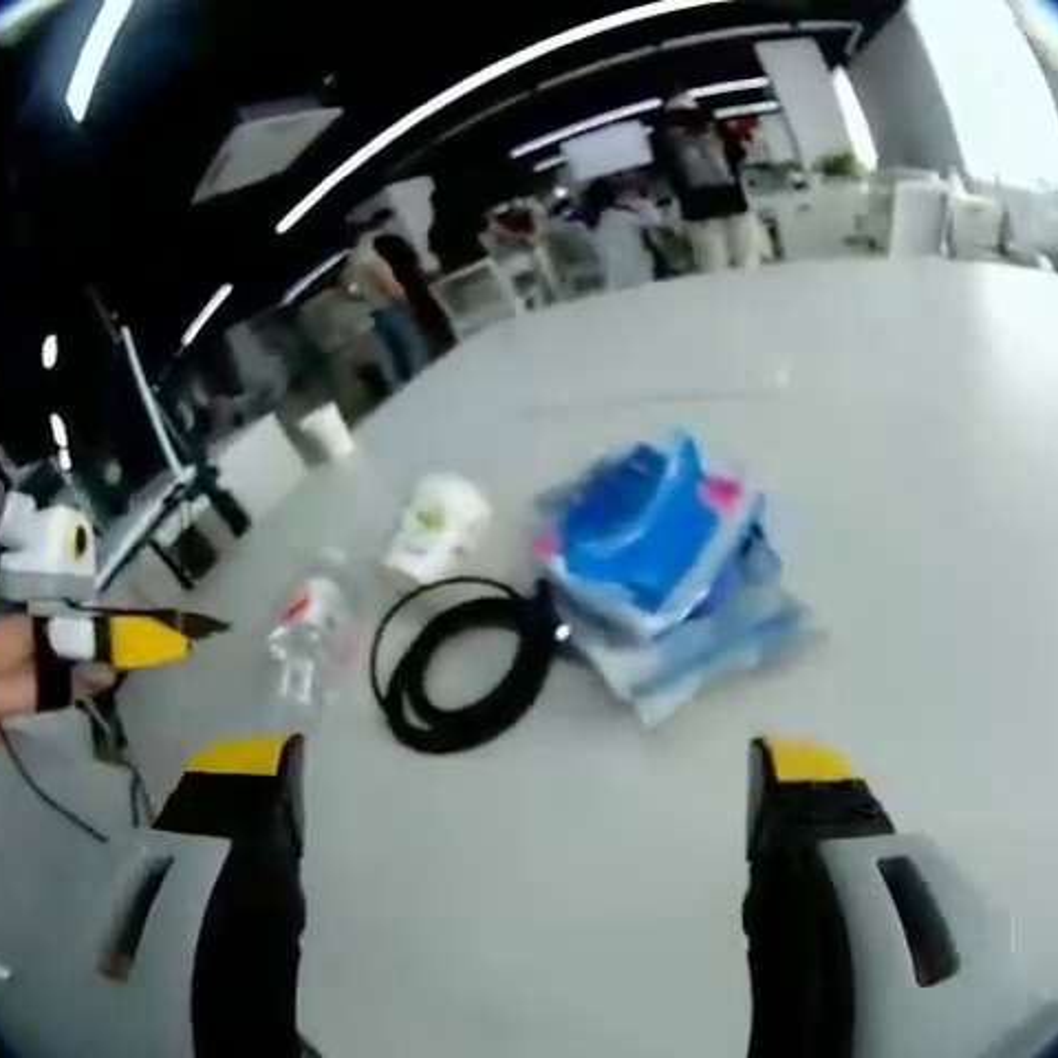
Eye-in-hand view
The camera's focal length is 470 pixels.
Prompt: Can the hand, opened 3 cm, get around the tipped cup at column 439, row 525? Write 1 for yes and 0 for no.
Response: 0

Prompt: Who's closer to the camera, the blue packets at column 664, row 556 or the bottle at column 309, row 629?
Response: blue packets

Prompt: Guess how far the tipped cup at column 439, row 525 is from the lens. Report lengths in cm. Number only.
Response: 32.1

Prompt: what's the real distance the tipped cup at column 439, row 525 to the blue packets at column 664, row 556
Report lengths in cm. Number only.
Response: 15.4

